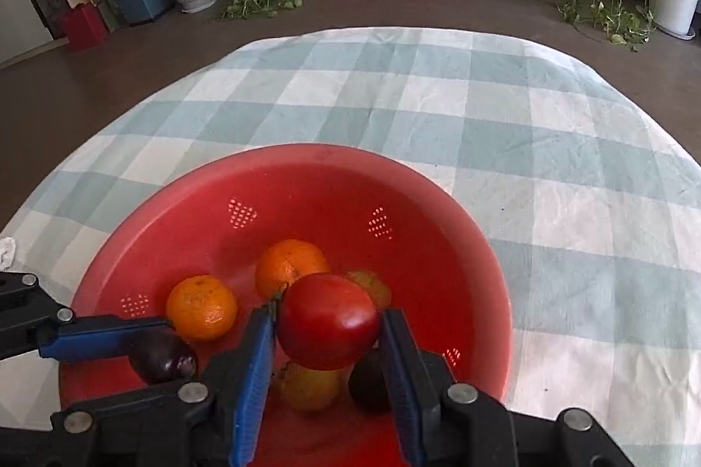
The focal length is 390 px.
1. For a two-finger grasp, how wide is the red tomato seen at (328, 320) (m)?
Approx. 0.031 m.
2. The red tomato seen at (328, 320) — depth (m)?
Approx. 0.110 m.
